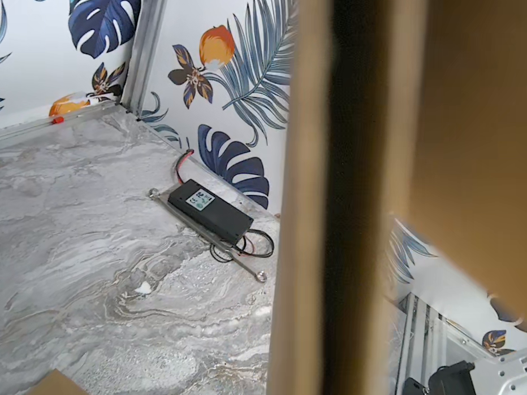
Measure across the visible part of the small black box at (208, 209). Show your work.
Actual span ≈ 14.0 cm
Edges: (176, 188), (244, 233)
Span in pixels = √((244 - 176)² + (233 - 188)²) = 82 px
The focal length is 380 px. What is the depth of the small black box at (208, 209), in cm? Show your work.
Depth = focal length × actual span / span in pixels = 380 × 14.0 / 82 = 64.9 cm
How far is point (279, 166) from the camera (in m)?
0.81
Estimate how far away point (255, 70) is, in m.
0.74
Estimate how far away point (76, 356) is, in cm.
42.8
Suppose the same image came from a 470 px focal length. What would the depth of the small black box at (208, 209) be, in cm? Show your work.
Depth = focal length × actual span / span in pixels = 470 × 14.0 / 82 = 80.2 cm
